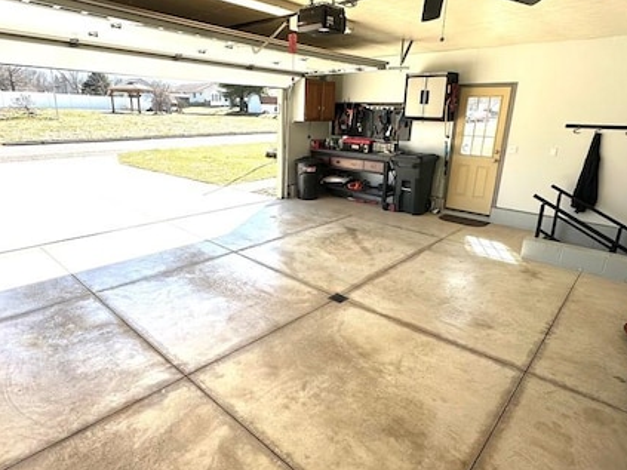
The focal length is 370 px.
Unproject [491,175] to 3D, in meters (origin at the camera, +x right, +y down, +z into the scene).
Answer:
(2.98, -1.01, 6.19)

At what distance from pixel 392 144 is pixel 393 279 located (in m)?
3.84

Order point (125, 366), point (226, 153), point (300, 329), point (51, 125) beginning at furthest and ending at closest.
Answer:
point (51, 125), point (226, 153), point (300, 329), point (125, 366)

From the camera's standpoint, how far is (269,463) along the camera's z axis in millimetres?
1862

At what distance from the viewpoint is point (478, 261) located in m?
4.58

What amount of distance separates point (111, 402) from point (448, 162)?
614 cm

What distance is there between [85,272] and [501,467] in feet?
13.3

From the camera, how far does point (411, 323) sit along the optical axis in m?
3.17

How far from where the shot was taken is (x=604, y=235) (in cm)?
522

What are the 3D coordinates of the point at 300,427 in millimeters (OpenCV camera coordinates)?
(-76, 1074, 2083)

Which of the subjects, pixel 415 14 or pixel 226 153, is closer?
pixel 415 14

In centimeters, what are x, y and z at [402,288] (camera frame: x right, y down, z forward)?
(91, 54, 381)

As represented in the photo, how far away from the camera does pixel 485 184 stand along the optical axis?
6282 mm

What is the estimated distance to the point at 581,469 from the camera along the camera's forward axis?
6.25 feet

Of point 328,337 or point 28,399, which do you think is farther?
point 328,337

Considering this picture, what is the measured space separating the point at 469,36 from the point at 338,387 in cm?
499

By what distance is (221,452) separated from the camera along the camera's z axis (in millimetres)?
1907

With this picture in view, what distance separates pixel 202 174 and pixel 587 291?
8.32 m

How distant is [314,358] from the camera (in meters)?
2.68

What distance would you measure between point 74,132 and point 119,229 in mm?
12809

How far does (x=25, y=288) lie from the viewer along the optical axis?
352 centimetres

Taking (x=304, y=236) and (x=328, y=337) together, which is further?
(x=304, y=236)

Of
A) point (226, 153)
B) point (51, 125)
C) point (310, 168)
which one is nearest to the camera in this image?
point (310, 168)
